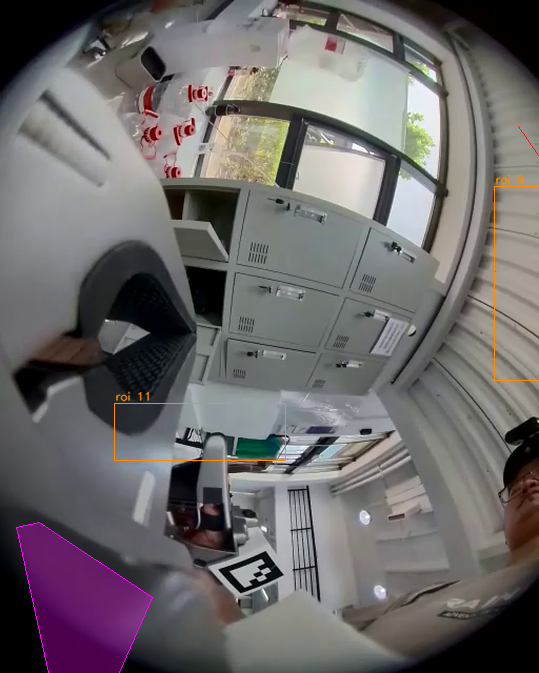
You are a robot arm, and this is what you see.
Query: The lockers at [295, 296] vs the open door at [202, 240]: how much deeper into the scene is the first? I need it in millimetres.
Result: About 262 millimeters.
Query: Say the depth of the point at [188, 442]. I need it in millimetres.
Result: About 1469 millimeters.
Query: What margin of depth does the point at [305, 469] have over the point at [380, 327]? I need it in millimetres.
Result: About 3860 millimeters.
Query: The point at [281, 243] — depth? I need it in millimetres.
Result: About 512 millimeters.
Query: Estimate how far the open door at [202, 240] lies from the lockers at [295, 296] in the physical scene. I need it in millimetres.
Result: About 384 millimeters.
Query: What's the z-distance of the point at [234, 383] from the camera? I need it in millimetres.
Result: About 854 millimeters.
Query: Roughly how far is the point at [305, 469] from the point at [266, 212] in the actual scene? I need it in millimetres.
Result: About 6738 millimeters.
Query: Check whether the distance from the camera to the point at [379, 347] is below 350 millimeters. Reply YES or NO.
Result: NO.
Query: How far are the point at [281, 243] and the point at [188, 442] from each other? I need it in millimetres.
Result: About 2061 millimeters.
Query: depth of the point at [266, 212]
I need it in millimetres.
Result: About 458 millimeters.
